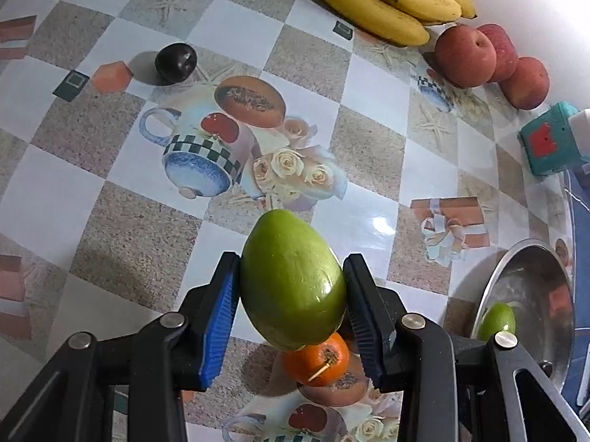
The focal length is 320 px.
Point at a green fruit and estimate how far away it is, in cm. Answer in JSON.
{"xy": [293, 287], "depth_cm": 10.2}
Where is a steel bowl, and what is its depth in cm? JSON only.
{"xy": [529, 278], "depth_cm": 26.4}
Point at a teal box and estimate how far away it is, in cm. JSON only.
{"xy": [548, 140], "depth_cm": 30.8}
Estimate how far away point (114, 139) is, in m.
0.184
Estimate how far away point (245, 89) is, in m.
0.228
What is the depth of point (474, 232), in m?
0.259
